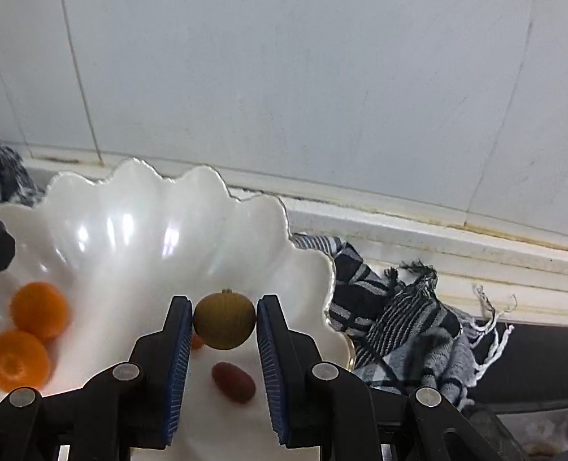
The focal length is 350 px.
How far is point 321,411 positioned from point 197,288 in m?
0.20

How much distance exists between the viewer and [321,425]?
70mm

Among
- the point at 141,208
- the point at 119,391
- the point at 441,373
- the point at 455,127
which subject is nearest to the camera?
the point at 119,391

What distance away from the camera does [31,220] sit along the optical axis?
0.23m

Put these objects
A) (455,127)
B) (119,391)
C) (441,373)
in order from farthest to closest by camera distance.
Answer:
(455,127) → (441,373) → (119,391)

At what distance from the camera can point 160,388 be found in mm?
72

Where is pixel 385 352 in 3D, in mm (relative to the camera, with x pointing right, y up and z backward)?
(71, -83, -221)

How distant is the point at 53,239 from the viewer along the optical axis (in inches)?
9.39

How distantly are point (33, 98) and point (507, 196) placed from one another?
442 mm

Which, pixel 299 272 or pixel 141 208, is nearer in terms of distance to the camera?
pixel 299 272

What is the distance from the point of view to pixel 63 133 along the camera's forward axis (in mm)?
280

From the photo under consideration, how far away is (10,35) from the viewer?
0.20m

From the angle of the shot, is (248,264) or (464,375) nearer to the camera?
(464,375)

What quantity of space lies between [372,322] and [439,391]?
74 millimetres

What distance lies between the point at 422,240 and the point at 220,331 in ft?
0.72

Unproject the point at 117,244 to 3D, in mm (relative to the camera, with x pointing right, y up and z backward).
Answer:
(-135, -13, -262)

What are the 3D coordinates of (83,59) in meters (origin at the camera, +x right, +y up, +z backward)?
(-0.157, 0.139, -0.222)

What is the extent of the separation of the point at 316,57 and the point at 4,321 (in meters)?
0.30

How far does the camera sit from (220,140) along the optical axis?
265 mm

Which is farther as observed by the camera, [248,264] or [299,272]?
[248,264]

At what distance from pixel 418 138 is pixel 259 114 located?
11.8cm

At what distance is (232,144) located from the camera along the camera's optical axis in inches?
10.48

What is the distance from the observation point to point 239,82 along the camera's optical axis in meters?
0.23
